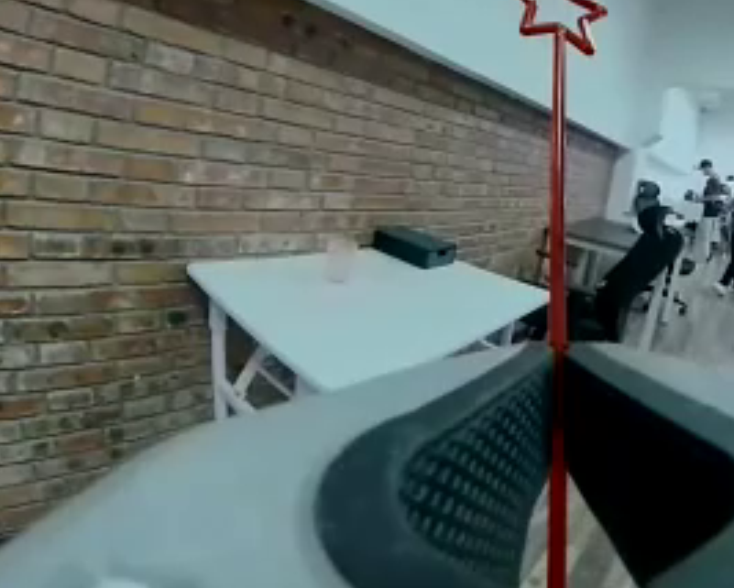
The cup at (339, 259) has a depth from the camera of 1.10 m.
Comparing the surface at (721, 133) with the surface at (171, 325), the nearer to the camera is the surface at (171, 325).
As the crow flies, the cup at (339, 259) to the surface at (672, 37) is 3.25 m.
The range from the camera to the surface at (204, 163) is 1.01 m.
A string stretched from the surface at (204, 163) to the surface at (691, 50) would measure 3.42 m.
The camera is separated from the surface at (691, 50) by 2.15 m.
Measured in 3D, the distance from the surface at (721, 133) to the surface at (171, 325) is 5.45 m.
